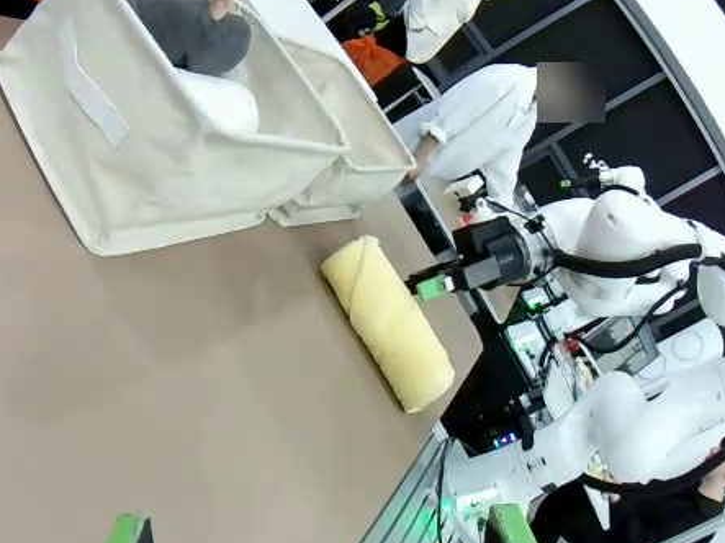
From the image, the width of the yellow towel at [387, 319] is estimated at 8.0 cm.
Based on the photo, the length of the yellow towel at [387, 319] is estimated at 20.8 cm.
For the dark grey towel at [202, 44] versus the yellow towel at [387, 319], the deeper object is the yellow towel.
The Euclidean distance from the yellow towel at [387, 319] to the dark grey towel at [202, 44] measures 36.6 cm.
